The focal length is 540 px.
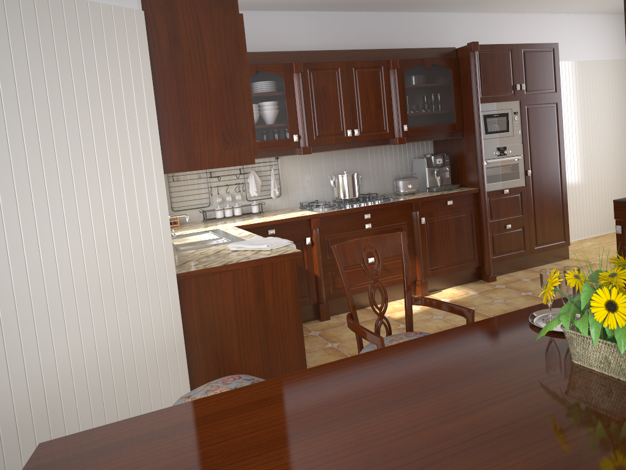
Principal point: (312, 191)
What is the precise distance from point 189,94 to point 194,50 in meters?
0.20

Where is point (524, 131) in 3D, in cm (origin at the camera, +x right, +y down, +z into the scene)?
(190, -54, 484)

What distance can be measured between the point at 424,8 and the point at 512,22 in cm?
118

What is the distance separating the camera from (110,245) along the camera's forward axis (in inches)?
81.9

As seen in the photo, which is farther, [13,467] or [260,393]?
[13,467]

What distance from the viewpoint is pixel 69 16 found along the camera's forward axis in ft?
6.47

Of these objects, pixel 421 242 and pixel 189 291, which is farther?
pixel 421 242

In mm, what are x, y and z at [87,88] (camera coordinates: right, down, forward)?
(-843, -386, 2023)

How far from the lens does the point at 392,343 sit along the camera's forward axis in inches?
75.0

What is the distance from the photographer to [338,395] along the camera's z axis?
122 centimetres

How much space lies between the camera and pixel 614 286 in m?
1.17

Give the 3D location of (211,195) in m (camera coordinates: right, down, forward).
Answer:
(-0.81, 0.03, 4.28)

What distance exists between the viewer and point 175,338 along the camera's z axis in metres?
2.33

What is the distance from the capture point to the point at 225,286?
249 centimetres

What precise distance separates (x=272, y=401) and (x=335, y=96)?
3229 mm

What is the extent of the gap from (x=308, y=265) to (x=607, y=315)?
3.01 meters

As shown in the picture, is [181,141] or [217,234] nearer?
[181,141]

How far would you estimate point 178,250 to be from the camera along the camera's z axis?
2959 mm

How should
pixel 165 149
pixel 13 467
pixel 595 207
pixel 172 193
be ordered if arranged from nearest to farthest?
pixel 13 467 < pixel 165 149 < pixel 172 193 < pixel 595 207

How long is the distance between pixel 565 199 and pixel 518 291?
4.21ft

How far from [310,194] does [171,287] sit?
7.98ft

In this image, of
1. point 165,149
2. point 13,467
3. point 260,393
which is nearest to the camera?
point 260,393

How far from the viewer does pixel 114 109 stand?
2116 mm
